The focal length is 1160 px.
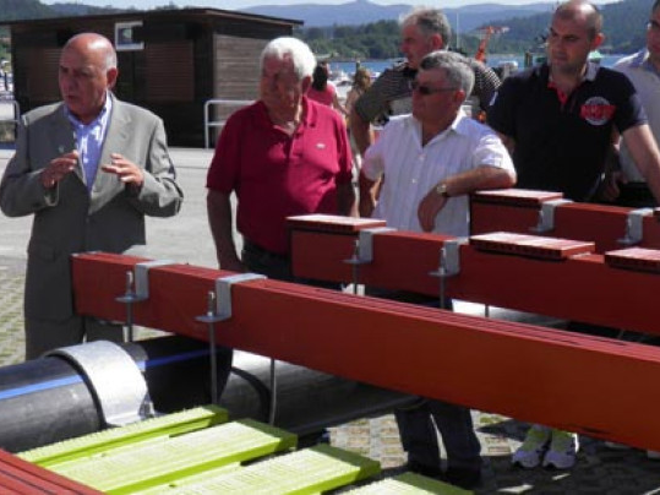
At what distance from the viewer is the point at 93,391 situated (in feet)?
8.04

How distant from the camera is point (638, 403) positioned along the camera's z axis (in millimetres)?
1900

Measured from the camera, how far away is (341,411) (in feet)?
9.25

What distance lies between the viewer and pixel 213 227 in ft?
15.8

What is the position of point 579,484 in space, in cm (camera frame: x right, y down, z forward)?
(99, 94, 462)

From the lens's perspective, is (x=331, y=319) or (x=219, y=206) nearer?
(x=331, y=319)

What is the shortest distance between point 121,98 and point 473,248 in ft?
83.8

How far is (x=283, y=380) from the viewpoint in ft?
8.98

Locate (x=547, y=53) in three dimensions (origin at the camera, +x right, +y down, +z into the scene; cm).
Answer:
(89, -79, 474)

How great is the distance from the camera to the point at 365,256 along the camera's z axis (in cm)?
347

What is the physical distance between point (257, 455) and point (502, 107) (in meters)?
3.12

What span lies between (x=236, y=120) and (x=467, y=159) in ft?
3.05

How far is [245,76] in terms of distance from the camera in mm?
27769

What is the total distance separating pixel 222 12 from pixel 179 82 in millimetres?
1931

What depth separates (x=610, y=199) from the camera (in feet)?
16.0

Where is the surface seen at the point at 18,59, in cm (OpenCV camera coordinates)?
(-810, -490, 3025)

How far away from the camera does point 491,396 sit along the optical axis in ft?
6.92

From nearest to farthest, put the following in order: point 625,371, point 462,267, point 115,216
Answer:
1. point 625,371
2. point 462,267
3. point 115,216

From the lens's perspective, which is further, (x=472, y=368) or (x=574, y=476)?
(x=574, y=476)

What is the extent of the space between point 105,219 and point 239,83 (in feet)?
78.1

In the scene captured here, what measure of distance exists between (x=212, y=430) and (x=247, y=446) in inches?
5.4

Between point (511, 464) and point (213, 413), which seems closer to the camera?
point (213, 413)

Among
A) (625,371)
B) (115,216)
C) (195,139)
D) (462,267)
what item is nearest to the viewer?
(625,371)
